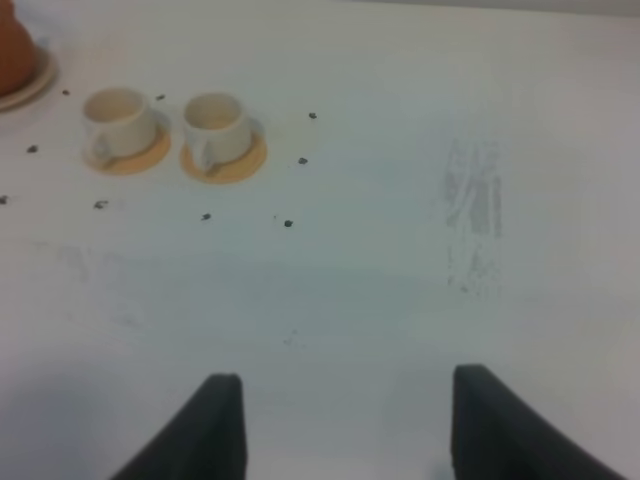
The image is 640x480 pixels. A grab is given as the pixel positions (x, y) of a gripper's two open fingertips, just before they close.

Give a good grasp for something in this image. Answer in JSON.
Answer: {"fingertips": [[174, 148], [264, 133]]}

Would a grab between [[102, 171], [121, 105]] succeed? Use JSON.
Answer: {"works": true}

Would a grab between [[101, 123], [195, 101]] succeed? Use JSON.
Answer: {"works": false, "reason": "finger_hits_object"}

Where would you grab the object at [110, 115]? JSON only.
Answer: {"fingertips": [[71, 151], [169, 123]]}

